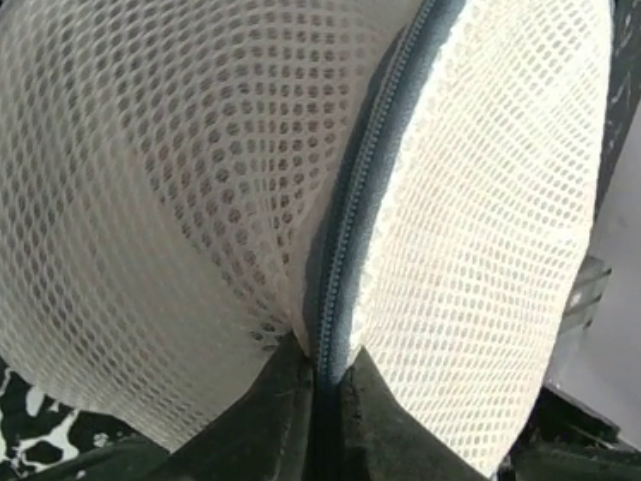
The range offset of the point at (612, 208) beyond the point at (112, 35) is 53.9 cm.
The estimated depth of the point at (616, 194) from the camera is 68.8 cm.
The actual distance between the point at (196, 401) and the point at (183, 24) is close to 7.6 cm.
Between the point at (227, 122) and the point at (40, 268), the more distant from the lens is the point at (40, 268).
